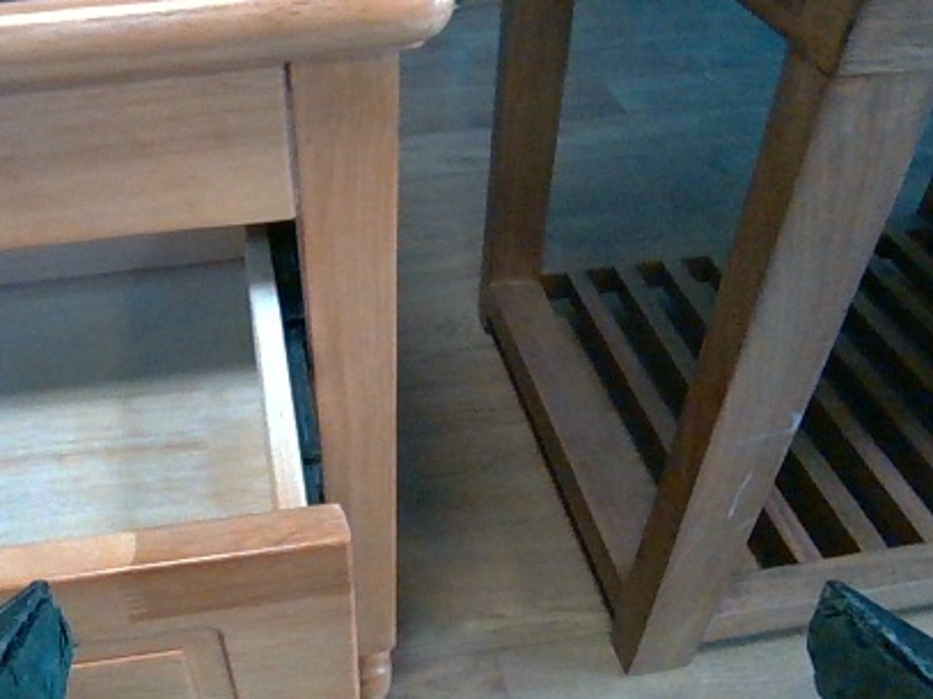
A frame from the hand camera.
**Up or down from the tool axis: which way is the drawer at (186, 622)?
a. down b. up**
a

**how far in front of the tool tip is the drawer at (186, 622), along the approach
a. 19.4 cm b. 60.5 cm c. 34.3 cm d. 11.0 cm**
d

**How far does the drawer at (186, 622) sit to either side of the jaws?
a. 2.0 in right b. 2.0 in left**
b

